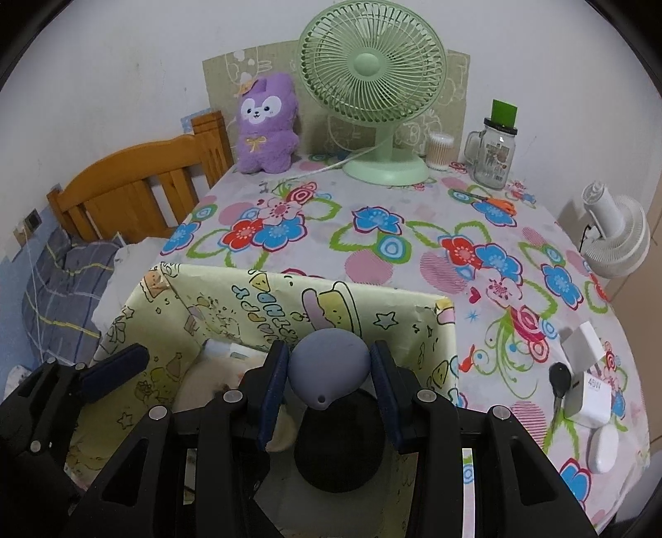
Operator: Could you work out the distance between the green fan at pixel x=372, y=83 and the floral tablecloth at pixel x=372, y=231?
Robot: 0.209 m
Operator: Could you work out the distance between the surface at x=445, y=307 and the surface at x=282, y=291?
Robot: 0.087 m
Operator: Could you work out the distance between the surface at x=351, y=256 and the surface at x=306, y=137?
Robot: 0.385 m
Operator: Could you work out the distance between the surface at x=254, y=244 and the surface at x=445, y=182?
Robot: 0.365 m
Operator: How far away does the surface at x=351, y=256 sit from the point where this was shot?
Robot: 0.288 m
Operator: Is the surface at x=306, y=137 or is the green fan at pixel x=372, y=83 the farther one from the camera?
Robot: The surface at x=306, y=137
